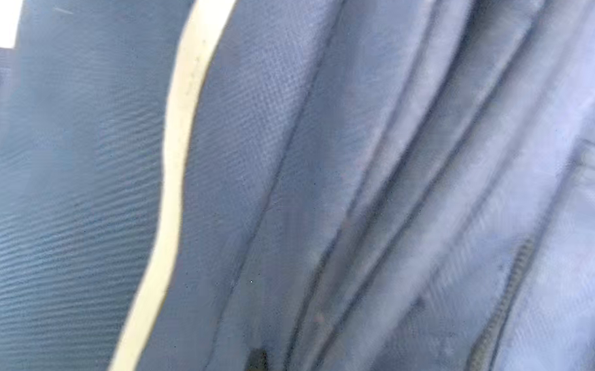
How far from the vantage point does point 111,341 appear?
0.139 meters

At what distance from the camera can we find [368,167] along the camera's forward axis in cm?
8.0

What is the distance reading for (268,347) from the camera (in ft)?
0.297

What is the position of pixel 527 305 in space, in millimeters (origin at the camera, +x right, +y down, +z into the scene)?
(44, 21, 91)

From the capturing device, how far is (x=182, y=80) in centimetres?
10.7

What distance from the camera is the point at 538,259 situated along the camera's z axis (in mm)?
89

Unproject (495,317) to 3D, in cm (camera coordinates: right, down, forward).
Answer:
(3.9, 2.3, 9.1)

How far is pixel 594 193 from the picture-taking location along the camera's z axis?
0.289 ft

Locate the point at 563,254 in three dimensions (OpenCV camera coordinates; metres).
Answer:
(0.051, 0.012, 0.089)

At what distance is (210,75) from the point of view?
0.332ft

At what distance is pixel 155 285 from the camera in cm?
12.5

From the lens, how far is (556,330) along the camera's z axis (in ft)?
0.303
